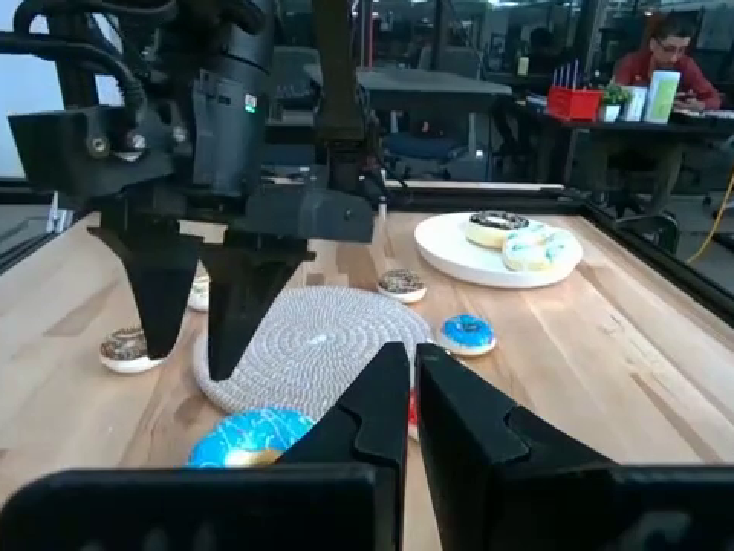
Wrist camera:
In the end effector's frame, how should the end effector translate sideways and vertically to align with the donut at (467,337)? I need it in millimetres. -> The gripper should go 69 mm right and 133 mm down.
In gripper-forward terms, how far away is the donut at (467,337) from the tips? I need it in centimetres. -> I'd say 26.9 cm.
